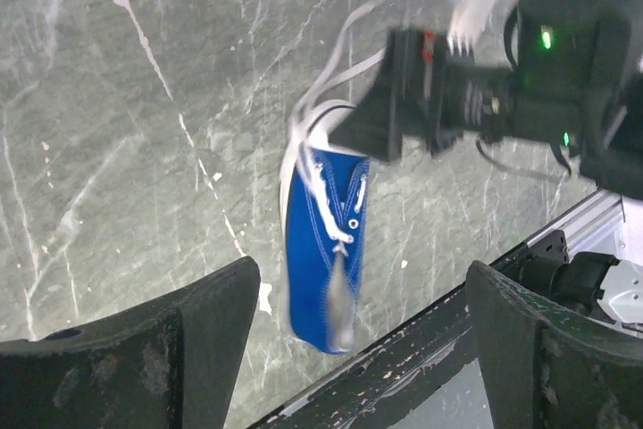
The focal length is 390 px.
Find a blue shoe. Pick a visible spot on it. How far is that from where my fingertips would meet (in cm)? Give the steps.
Where the fingertips would meet: pixel (360, 262), depth ≈ 14.9 cm
Blue shoe: pixel (323, 194), depth ≈ 37.7 cm
Forward = object depth - fingertip depth = 37.7 - 14.9 = 22.8 cm
Right of the fingertips ≈ -4.6 cm
Down from the fingertips ≈ -3.9 cm
Distance = sqrt(forward^2 + right^2 + down^2) = sqrt(22.8^2 + (-4.6)^2 + (-3.9)^2) = 23.6 cm
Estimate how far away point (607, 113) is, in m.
0.25
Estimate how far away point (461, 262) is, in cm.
54.0
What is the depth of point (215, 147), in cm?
36.4
